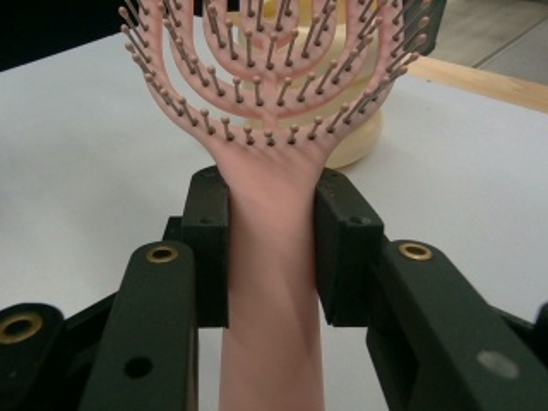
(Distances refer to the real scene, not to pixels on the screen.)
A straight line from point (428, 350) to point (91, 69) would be 47.6 centimetres long.
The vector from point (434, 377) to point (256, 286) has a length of 4.0 centimetres.
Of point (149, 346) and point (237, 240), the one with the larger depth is point (237, 240).
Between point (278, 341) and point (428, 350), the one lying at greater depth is point (278, 341).
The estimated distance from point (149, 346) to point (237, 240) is 4.1 centimetres.
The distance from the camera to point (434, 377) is 5.5 centimetres.
